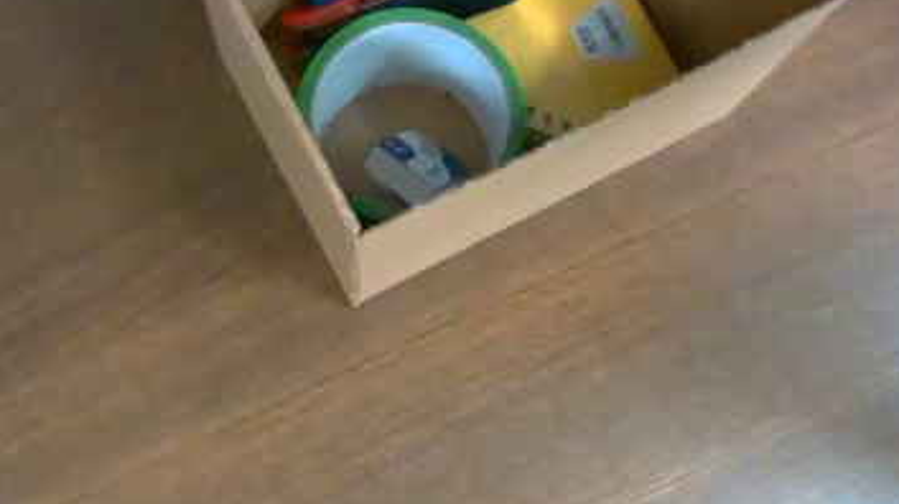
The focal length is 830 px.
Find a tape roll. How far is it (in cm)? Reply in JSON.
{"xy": [406, 47], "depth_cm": 34.4}
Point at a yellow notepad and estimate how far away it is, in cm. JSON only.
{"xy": [576, 36], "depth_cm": 36.0}
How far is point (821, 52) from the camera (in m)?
0.38
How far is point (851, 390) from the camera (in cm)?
35.8
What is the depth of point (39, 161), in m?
0.37
